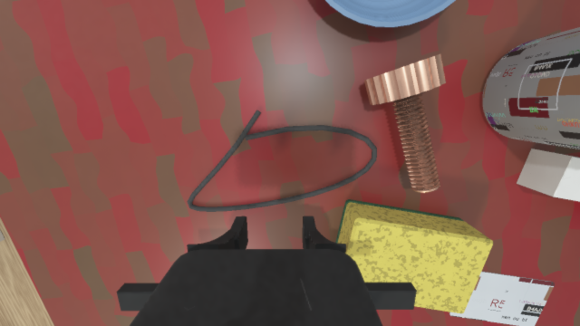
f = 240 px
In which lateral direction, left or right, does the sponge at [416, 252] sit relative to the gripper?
right
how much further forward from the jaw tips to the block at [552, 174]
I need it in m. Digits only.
0.028
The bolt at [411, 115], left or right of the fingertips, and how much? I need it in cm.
9.3 right
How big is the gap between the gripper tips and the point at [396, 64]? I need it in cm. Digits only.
15.4
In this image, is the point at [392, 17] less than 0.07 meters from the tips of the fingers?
No
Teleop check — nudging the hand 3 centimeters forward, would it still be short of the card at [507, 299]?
Yes
